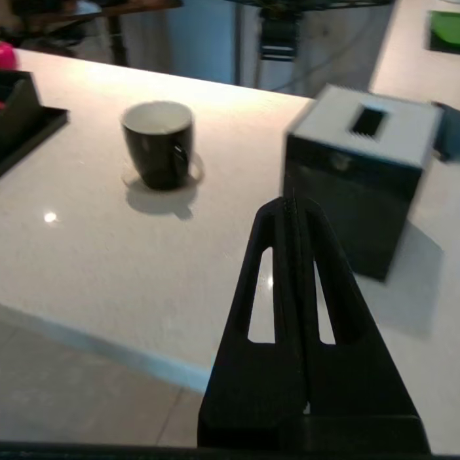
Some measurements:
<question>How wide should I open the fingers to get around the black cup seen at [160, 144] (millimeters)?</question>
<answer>around 84 millimeters</answer>
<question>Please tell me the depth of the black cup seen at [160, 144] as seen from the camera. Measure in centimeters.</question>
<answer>around 50.9 centimeters</answer>
